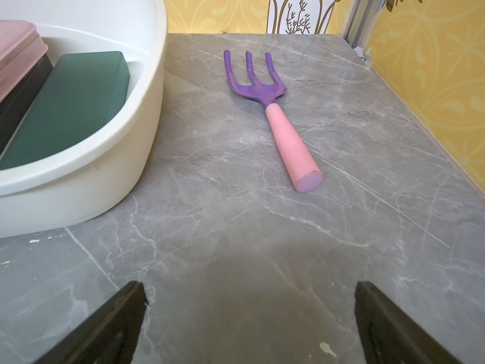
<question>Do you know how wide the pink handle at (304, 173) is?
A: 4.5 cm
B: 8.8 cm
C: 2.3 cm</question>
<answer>C</answer>
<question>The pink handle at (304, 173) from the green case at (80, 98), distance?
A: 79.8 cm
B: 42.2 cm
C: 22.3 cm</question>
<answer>C</answer>
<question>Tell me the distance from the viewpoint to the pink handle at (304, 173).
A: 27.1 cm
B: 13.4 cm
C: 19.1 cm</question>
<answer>C</answer>
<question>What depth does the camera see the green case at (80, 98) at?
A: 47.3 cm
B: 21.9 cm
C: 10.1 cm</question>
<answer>B</answer>
